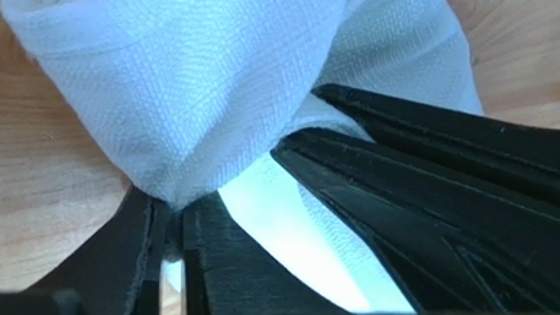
A string stretched from the spot at x=410, y=191 to the spot at x=41, y=158 would measure 7.6 cm.
The camera sees the spot at x=41, y=158 at a depth of 13.1 cm.
The distance from the camera to the spot at x=410, y=191 is 11.3 cm.
Depth comparison of the spot at x=557, y=203 and the spot at x=213, y=265: the farther is the spot at x=557, y=203.
As far as I can tell, the spot at x=249, y=269 is 8.8 cm from the camera.
The depth of the spot at x=450, y=72 is 15.6 cm.
The spot at x=449, y=236 lies at roughly 11.1 cm from the camera.
